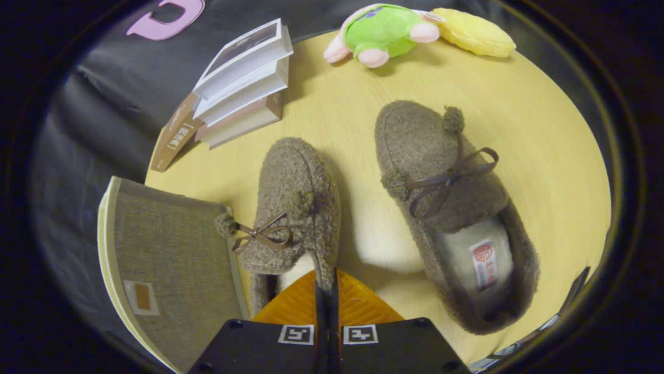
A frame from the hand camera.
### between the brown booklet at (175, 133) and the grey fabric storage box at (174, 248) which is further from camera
The brown booklet

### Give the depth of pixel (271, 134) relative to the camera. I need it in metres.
0.28 m

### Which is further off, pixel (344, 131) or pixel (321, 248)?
Pixel (344, 131)

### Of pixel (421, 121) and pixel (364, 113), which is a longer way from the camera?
Pixel (364, 113)

